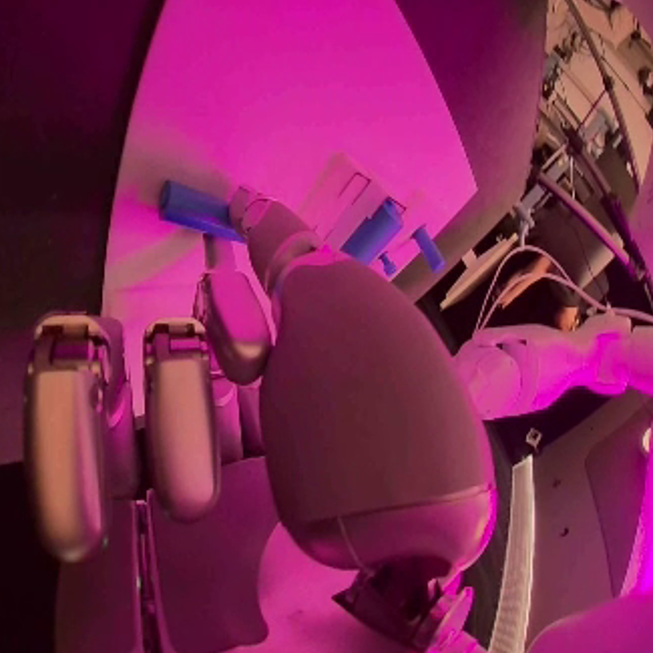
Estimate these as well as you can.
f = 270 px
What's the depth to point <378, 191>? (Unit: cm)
16.3 cm
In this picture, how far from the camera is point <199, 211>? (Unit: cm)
10.5 cm
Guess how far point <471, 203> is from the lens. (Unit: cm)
37.0 cm
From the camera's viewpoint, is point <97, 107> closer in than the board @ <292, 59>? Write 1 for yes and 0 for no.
1
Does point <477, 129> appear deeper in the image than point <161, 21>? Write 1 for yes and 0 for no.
1
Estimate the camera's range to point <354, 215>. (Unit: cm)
17.3 cm
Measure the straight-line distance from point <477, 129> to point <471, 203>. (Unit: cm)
17.8 cm
